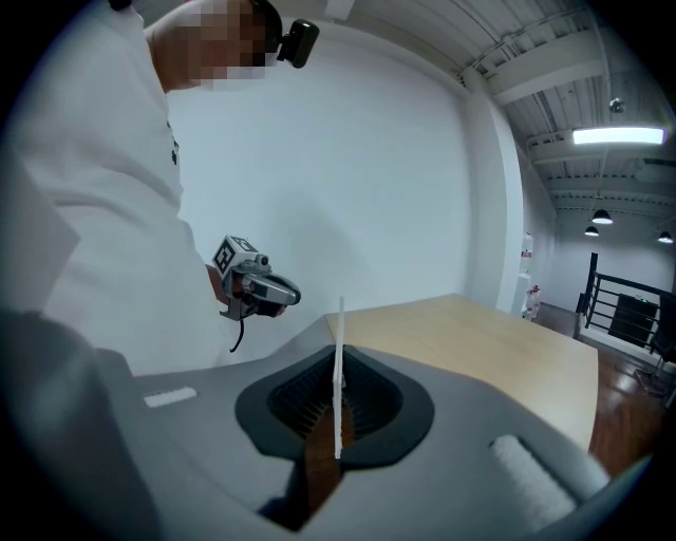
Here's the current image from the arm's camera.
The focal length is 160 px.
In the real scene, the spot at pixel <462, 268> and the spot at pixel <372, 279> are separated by 820 millimeters, point to point.
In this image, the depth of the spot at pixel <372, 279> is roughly 867 millimeters.
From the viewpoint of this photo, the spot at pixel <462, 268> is 1082 millimeters away.
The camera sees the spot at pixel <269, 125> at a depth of 592 millimeters.
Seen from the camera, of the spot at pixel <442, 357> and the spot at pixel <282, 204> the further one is the spot at pixel <282, 204>.
